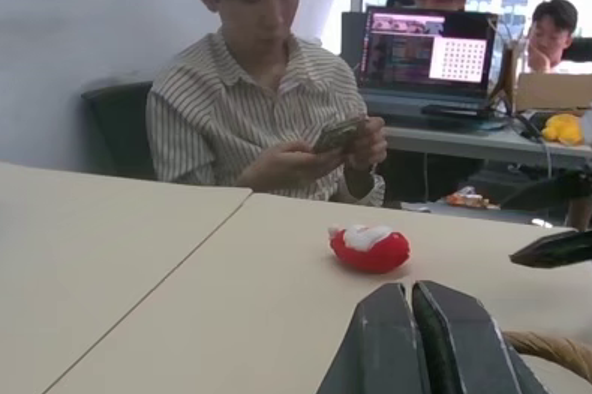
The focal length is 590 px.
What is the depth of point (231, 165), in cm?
115.8
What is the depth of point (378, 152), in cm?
100.8
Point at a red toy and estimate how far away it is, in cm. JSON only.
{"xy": [376, 250], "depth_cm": 57.3}
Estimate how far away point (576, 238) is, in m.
0.487
